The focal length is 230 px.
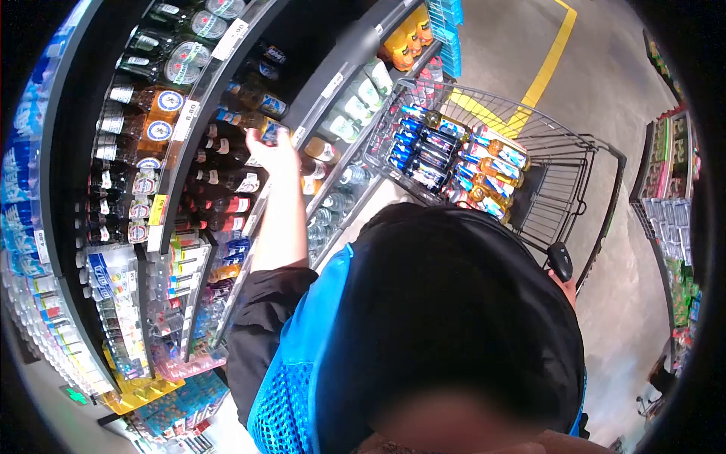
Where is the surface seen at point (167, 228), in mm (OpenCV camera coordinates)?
(-487, -12, 461)

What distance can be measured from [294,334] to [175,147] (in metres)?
0.504

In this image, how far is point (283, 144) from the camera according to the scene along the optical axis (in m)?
0.438

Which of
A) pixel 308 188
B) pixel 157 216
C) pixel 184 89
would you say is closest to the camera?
pixel 184 89

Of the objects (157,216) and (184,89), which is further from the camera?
(157,216)

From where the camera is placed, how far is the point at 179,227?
601mm

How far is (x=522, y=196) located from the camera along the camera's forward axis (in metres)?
0.707

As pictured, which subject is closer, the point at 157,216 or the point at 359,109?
the point at 157,216

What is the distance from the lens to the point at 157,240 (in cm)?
46.2

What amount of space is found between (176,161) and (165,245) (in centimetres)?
24.6

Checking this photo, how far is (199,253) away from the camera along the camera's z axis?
0.659 m

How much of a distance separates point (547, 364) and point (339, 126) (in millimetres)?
908

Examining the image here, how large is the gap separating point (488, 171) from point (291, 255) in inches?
30.26

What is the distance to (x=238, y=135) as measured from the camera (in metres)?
0.587

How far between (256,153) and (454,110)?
1.823 metres

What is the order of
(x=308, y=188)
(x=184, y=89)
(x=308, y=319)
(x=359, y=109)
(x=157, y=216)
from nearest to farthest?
(x=308, y=319) < (x=184, y=89) < (x=157, y=216) < (x=359, y=109) < (x=308, y=188)

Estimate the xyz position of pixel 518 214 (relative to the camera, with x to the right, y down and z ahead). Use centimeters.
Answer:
(61.0, -6.6, 70.1)

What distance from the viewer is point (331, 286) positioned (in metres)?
0.261

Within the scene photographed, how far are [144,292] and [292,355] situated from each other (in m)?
0.731

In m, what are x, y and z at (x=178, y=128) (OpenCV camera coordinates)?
(-0.365, -0.217, 0.344)

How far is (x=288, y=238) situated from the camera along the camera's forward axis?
428 millimetres

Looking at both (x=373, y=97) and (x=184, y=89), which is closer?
(x=184, y=89)

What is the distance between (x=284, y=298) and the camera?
10.62 inches
